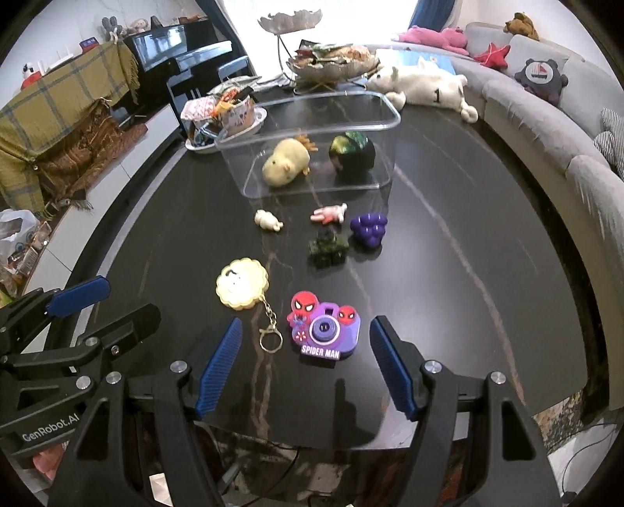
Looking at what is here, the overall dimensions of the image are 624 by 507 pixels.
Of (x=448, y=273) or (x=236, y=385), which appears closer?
(x=236, y=385)

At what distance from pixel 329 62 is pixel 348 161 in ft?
1.50

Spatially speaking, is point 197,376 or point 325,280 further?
point 325,280

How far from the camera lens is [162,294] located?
0.26 m

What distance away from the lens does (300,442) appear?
15.0 cm

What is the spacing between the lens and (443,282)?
211 millimetres

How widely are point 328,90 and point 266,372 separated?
2.434 feet

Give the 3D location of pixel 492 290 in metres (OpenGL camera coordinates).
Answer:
(0.196, -0.038, -0.192)

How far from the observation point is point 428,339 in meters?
0.18

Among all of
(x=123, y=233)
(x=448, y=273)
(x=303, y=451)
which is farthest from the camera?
(x=123, y=233)

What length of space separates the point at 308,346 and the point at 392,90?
607mm

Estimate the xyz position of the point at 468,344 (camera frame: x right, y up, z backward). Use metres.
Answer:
(0.149, -0.082, -0.170)

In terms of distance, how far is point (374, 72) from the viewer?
0.51 m

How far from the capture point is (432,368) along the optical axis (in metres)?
0.07

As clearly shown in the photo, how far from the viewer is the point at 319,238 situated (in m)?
0.23

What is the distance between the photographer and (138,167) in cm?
115.4

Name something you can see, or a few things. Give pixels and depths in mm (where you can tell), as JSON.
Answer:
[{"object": "yellow cookie keychain", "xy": [243, 289], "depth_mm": 233}, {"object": "clear plastic box", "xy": [312, 113]}, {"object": "dark green toy", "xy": [328, 247], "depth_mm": 232}]

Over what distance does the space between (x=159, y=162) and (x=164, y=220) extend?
4.853ft
